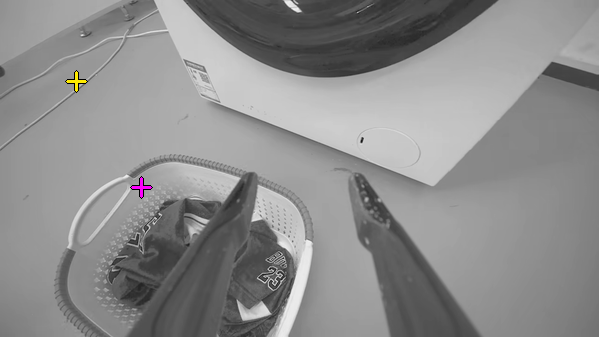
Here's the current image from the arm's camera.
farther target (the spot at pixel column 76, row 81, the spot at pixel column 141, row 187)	The spot at pixel column 76, row 81
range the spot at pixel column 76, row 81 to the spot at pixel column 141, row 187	73.1 centimetres
